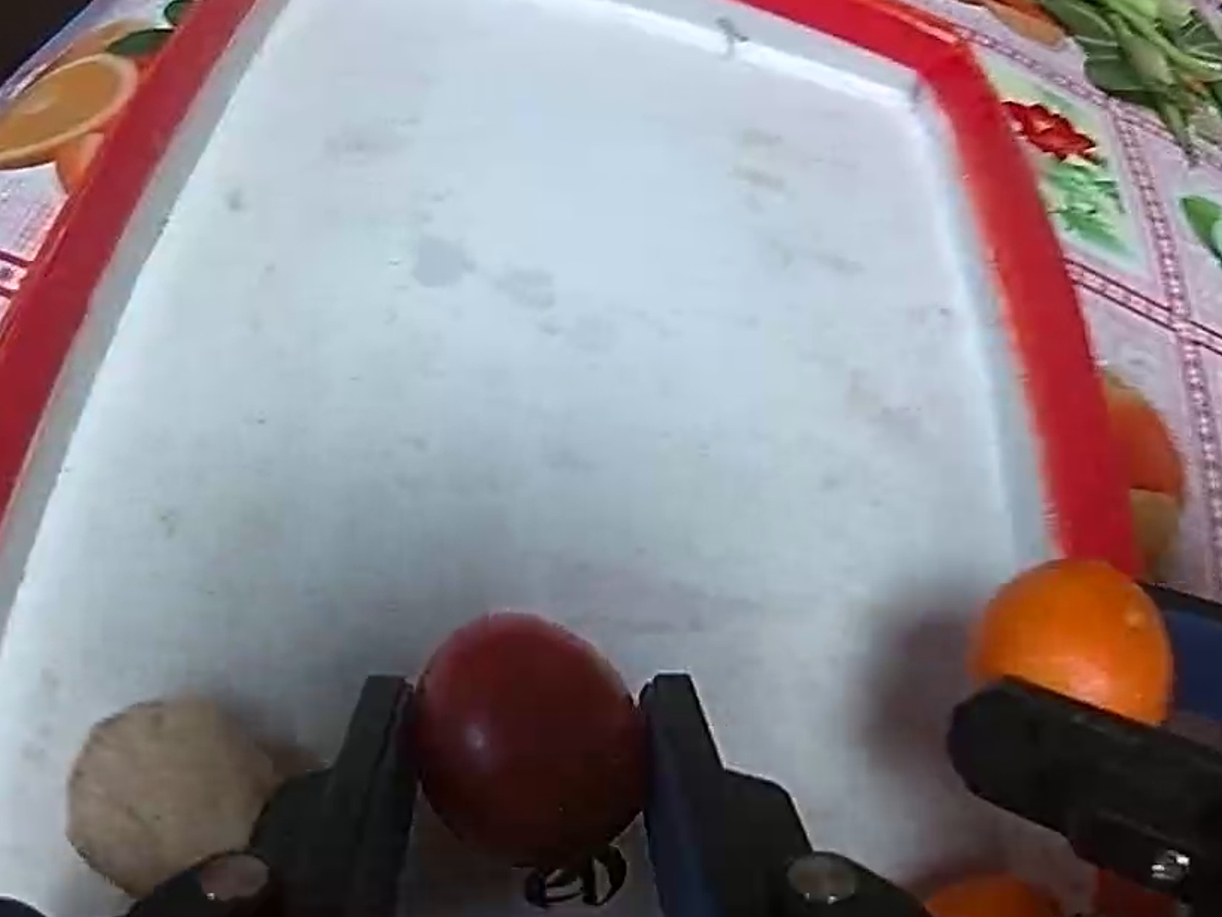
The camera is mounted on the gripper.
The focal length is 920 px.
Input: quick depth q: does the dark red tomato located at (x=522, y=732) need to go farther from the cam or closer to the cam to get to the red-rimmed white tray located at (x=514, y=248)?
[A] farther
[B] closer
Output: [A]
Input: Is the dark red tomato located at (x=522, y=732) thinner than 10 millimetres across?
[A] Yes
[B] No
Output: [B]
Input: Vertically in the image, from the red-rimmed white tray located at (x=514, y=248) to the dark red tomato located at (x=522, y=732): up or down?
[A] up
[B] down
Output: [B]
